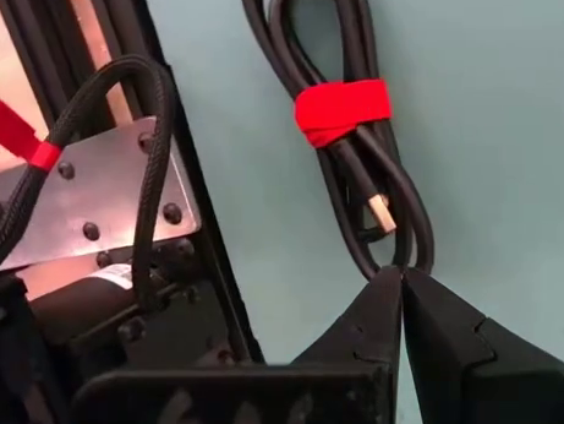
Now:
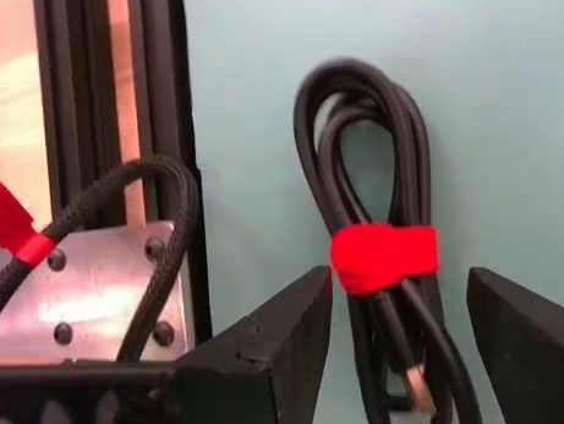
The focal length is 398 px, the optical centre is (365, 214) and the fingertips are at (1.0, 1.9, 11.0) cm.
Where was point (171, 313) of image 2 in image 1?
[174, 194]
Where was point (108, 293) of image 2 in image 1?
[117, 188]
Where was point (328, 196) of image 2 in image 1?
[284, 63]
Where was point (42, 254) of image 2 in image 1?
[52, 159]
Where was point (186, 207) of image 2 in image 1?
[164, 100]
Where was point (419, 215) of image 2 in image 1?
[366, 69]
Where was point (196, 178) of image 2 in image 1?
[167, 71]
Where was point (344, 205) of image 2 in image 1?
[300, 70]
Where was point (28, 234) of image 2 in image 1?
[35, 143]
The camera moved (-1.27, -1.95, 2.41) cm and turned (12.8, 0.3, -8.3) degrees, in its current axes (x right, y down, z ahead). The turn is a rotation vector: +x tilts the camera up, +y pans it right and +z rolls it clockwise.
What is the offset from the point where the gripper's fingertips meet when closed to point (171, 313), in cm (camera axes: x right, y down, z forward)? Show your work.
Same point in image 1: (174, 194)
Lens distortion: small
Corrected for the turn = (174, 194) rotated by (-12.8, -0.3, 8.3) degrees = (169, 255)
Parallax in y = 255 - 313 = -58 px
Pixels from centre = 255 - 214 = 41 px
Depth = (focal length * move down - pixels from centre * move ahead) / parallax = (398 * (-1.95) - 41 * 2.41) / (-58) = (-776.1 - 98.81) / (-58) = -874.91 / (-58) = 15.1 cm
Right of the camera = (x - centre x) * depth / focal length = (171 - 365) * 15.1 / 398 = -7.4 cm
Down from the camera = (y - centre y) * depth / focal length = (313 - 214) * 15.1 / 398 = 3.8 cm
Offset = (right, down, depth) - fingertips = (-7.4, 3.8, 15.1) - (1.0, 1.9, 11.0) = (-8.4, 1.9, 4.1) cm
Would closing now pinch that exact spot? no
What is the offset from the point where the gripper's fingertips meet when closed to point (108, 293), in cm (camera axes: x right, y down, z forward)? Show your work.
Same point in image 1: (117, 188)
Lens distortion: small
Corrected for the turn = (117, 188) rotated by (-12.8, -0.3, 8.3) degrees = (114, 241)
Parallax in y = 241 - 293 = -52 px
Pixels from centre = 241 - 214 = 27 px
Depth = (focal length * move down - pixels from centre * move ahead) / parallax = (398 * (-1.95) - 27 * 2.41) / (-52) = (-776.1 - 65.07) / (-52) = -841.17 / (-52) = 16.2 cm
Right of the camera = (x - centre x) * depth / focal length = (108 - 365) * 16.2 / 398 = -10.5 cm
Down from the camera = (y - centre y) * depth / focal length = (293 - 214) * 16.2 / 398 = 3.2 cm
Offset = (right, down, depth) - fingertips = (-10.5, 3.2, 16.2) - (1.0, 1.9, 11.0) = (-11.5, 1.3, 5.2) cm
Would closing now pinch that exact spot? no
